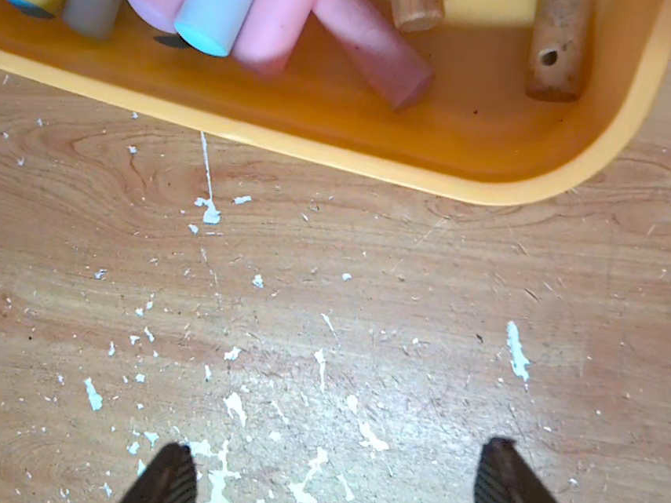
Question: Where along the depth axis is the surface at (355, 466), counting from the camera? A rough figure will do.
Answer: Roughly 310 mm

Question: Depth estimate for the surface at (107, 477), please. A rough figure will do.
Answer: Roughly 359 mm

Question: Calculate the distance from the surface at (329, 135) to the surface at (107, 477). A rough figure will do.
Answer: Roughly 270 mm

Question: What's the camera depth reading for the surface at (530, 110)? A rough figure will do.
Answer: Roughly 239 mm

